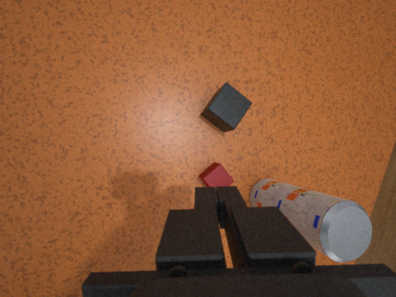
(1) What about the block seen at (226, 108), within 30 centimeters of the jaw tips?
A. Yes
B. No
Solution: A
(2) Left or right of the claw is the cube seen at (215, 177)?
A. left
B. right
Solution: B
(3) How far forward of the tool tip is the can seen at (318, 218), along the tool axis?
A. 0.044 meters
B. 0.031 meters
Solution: B
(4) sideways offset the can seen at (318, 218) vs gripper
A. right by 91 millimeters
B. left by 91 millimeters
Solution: A
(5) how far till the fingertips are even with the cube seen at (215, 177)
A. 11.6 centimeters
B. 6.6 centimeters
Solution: A
